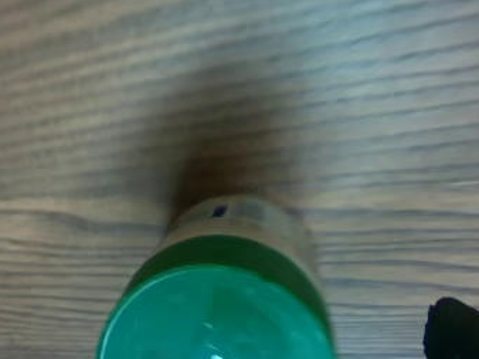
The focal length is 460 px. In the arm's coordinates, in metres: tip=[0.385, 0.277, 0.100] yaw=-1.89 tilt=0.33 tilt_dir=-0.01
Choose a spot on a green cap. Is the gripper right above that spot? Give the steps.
Green cap: at (214, 342)
Spot straight below the gripper: (215, 285)
Gap right in the image ≈ 0.000 m
Gap up in the image ≈ -0.014 m
Image right, in the arm's axes = (cos(yaw), sin(yaw)) = (cos(-1.89), sin(-1.89)) = (-0.314, -0.949)
Image up, in the arm's axes = (-sin(yaw), cos(yaw)) = (0.949, -0.314)
Move = gap right * image right + gap up * image up = 0.000 * (-0.314, -0.949) + (-0.014) * (0.949, -0.314) = (-0.013, 0.004) m
New position = tip + move = (0.385, 0.277) + (-0.013, 0.004) = (0.372, 0.281) m
Distance to move = sqrt((-0.013)^2 + 0.004^2) = 0.014 m
Lined up (within 0.02 m)? 0.014 < 0.02, so yes
